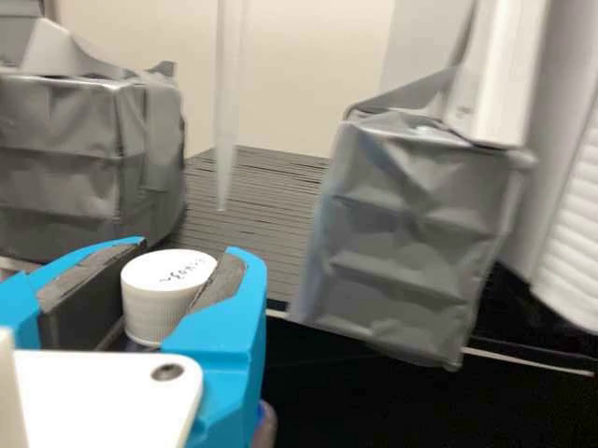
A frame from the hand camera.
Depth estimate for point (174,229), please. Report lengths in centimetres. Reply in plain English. Maybe 33.5cm.
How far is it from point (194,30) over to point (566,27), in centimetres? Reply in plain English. It comes to 72.4cm.
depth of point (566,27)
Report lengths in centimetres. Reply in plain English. 19.7cm from the camera.
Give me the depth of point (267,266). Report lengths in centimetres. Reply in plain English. 29.2cm from the camera.
